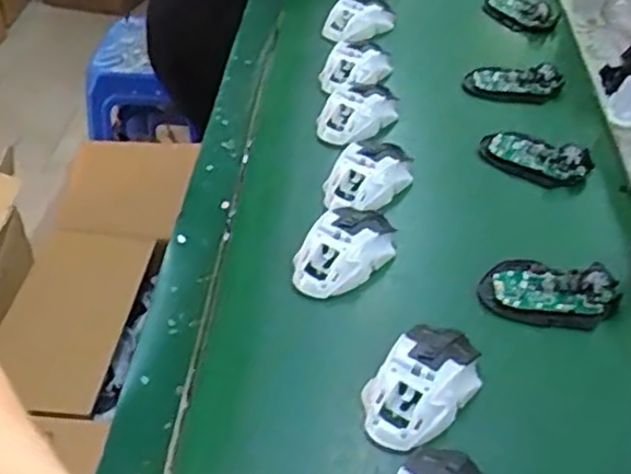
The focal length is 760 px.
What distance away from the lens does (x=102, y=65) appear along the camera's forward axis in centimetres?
154.0

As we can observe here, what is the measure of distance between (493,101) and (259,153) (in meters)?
0.282

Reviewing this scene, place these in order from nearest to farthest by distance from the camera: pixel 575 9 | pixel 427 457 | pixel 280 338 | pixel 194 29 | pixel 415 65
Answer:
pixel 427 457
pixel 280 338
pixel 415 65
pixel 575 9
pixel 194 29

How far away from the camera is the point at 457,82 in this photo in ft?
2.985

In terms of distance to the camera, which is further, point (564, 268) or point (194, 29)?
point (194, 29)

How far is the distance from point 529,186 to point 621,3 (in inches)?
14.88

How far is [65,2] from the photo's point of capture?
7.630 feet

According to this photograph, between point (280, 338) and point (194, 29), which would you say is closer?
point (280, 338)

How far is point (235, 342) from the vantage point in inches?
25.06

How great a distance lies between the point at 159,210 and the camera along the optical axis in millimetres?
1197

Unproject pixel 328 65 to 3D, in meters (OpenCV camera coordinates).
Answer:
(0.016, -0.207, 0.914)

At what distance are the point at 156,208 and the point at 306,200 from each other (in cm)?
51.0

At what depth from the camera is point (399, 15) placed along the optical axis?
1032 mm

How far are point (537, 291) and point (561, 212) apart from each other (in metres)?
0.132

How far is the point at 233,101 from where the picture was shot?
901 millimetres

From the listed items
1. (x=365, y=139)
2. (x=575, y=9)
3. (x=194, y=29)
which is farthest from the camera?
(x=194, y=29)

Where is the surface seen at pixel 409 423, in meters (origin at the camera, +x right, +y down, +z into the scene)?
(0.068, 0.134, 0.549)

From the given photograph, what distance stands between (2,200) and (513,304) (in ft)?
2.575

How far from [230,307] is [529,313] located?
0.831 feet

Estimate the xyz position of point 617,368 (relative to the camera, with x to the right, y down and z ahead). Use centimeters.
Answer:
(24.4, 10.6, 61.8)

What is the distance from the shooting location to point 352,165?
2.437 ft

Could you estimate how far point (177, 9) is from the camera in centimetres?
145.8

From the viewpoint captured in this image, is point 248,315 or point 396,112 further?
point 396,112
